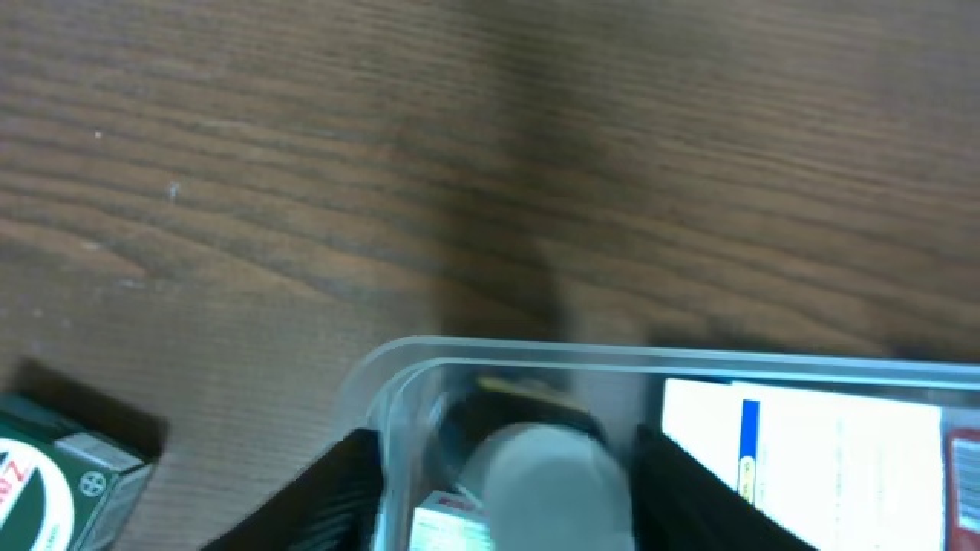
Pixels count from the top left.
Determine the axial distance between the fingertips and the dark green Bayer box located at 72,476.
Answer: 5.1 centimetres
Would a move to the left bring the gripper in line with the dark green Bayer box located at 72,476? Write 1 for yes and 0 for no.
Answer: 1
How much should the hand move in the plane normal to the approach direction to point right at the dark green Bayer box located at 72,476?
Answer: left: 14.5 centimetres / down: 6.5 centimetres
